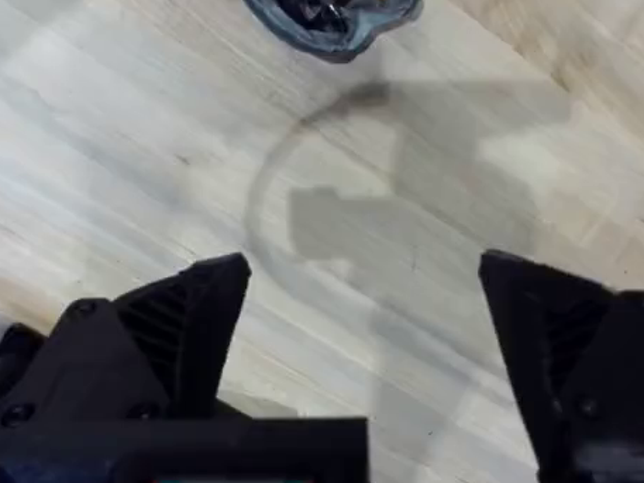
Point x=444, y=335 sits 442 mm from the camera.
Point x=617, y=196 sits 399 mm from the camera.
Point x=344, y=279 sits 432 mm from the camera.
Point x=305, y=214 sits 418 mm from the camera.
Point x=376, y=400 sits 463 mm from the camera.
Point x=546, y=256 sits 417 mm from the camera.
